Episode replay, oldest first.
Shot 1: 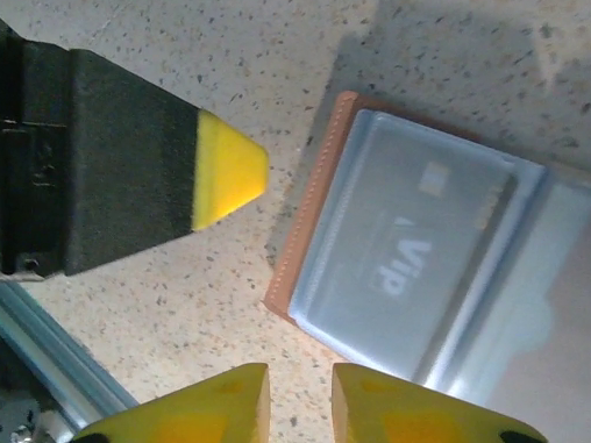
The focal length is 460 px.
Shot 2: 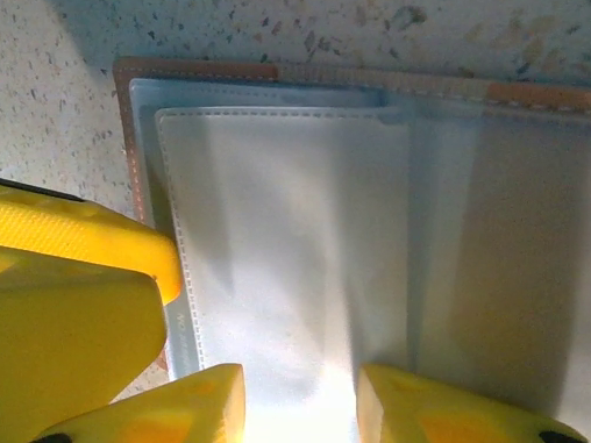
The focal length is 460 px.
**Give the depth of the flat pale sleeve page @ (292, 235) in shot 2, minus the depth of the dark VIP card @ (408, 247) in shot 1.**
-7.8 cm

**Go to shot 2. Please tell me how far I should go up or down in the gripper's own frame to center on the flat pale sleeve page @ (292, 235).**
Up by 2.9 cm

